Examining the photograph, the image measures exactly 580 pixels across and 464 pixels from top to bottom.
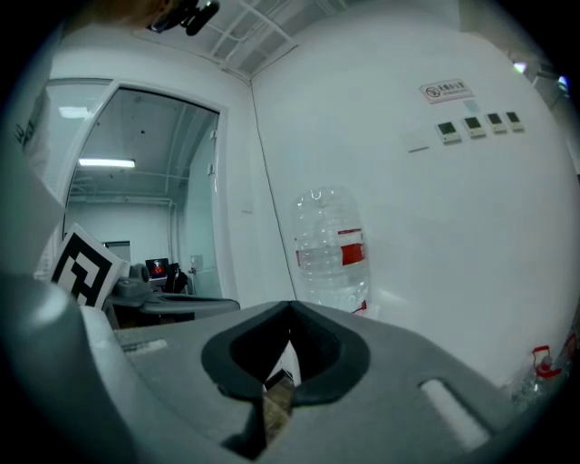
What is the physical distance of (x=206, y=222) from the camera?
0.93 m

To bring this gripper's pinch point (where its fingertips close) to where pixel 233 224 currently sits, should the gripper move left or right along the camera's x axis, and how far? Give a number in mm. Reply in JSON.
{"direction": "left", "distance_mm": 373}

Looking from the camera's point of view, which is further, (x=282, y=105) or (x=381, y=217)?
(x=282, y=105)

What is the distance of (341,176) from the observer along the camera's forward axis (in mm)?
587

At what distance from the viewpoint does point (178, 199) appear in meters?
3.30

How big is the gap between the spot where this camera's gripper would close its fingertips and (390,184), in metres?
0.59

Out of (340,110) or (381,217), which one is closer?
(381,217)

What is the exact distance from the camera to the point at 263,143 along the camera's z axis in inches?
37.00

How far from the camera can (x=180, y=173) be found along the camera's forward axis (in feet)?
8.71

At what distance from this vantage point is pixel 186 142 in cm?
197.6

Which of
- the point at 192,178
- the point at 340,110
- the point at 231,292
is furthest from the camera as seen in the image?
the point at 192,178

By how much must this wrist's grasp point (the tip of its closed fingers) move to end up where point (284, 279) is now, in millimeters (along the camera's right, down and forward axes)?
(-34, 245, 710)

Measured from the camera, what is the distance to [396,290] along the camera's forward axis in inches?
17.54

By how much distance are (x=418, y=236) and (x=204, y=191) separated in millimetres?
1354

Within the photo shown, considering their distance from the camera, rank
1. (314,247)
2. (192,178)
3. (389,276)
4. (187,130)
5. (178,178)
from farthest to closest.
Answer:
(178,178)
(187,130)
(192,178)
(389,276)
(314,247)

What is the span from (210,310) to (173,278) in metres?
3.44

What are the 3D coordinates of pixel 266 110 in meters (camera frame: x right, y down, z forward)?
(-0.201, -1.028, 0.922)

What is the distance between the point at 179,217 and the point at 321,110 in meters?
4.13

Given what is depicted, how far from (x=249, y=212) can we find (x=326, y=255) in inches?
28.59

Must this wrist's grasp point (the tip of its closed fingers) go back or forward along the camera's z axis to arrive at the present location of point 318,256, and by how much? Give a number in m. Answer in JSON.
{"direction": "forward", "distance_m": 0.305}

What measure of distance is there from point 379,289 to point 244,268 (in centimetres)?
77.4

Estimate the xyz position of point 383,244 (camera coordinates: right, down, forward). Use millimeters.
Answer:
(374, 52, 486)

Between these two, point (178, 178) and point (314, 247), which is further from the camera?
point (178, 178)

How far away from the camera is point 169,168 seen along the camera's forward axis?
2.40 m

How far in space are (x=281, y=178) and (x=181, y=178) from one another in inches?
137.36

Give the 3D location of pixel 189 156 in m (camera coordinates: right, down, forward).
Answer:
(-2.159, -1.610, 2.314)

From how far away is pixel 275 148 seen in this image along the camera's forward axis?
84.9 centimetres
